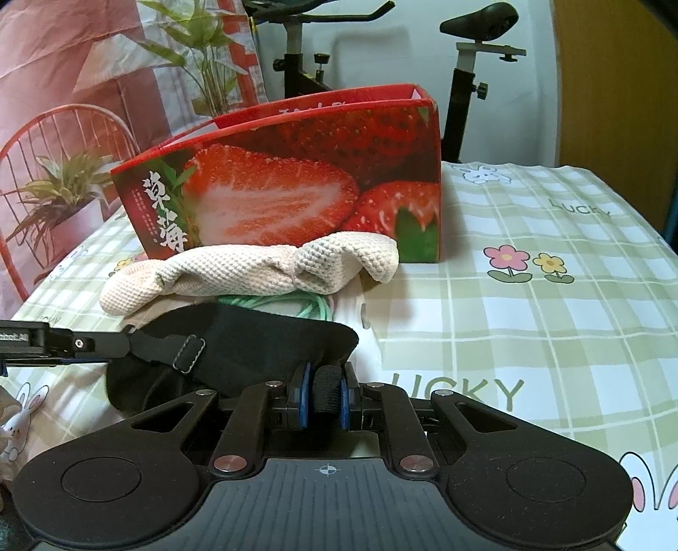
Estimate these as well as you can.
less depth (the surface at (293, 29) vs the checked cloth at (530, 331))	the checked cloth at (530, 331)
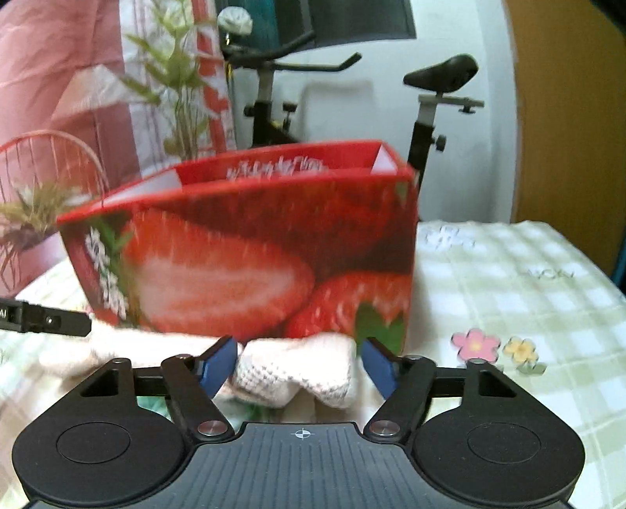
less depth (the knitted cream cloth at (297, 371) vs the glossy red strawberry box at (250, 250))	the knitted cream cloth
